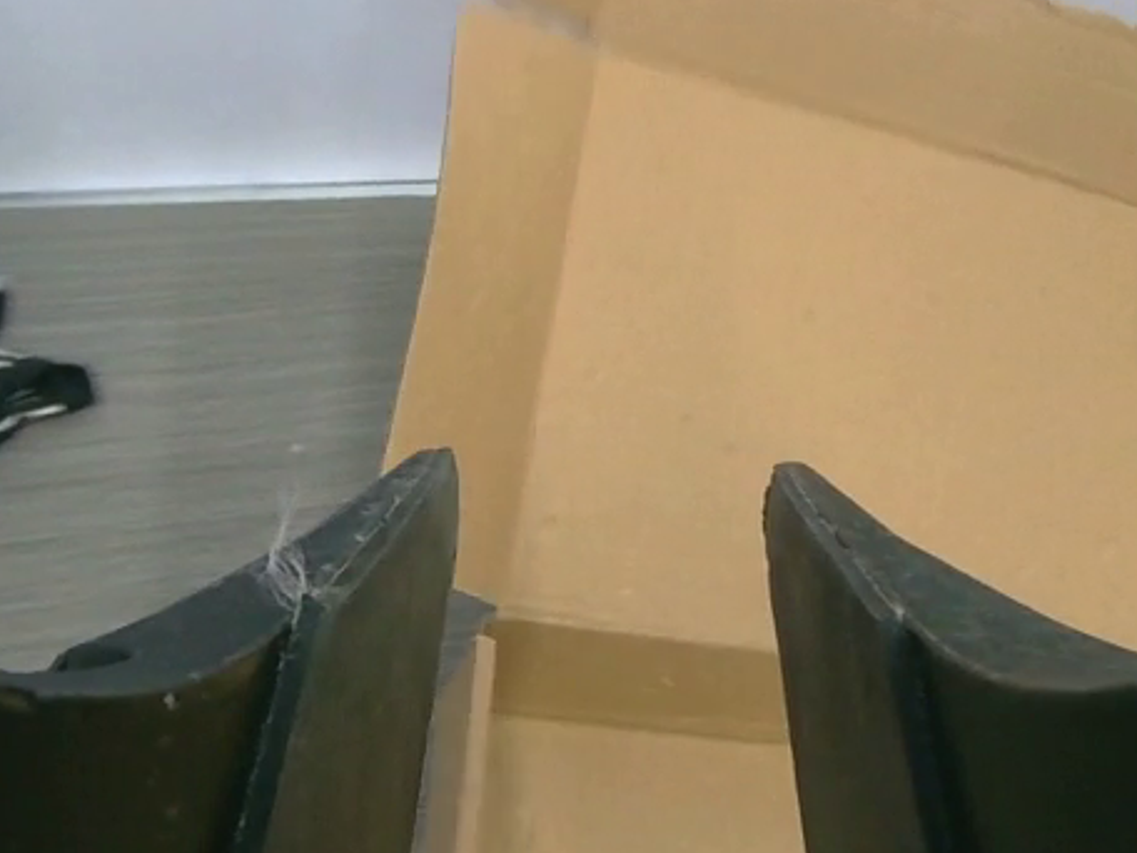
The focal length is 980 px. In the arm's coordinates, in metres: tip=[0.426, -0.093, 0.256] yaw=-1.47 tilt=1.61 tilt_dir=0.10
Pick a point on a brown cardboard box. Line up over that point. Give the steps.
Brown cardboard box: pixel (801, 190)
Going straight down, the gripper lands at: (499, 828)
Gap right in the picture ≈ 0.078 m
Gap up in the picture ≈ 0.173 m
Picture right, in the arm's axes = (cos(yaw), sin(yaw)) = (cos(-1.47), sin(-1.47)) = (0.101, -0.995)
Picture up, in the arm's axes = (-sin(yaw), cos(yaw)) = (0.995, 0.101)
Move = gap right * picture right + gap up * picture up = 0.078 * (0.101, -0.995) + 0.173 * (0.995, 0.101) = (0.180, -0.060) m
Goal = tip + move = (0.426, -0.093) + (0.180, -0.060) = (0.606, -0.153) m
Distance to move = sqrt(0.180^2 + (-0.060)^2) = 0.190 m
Lined up to begin with (within 0.02 m)? 0.190 >= 0.02, so no
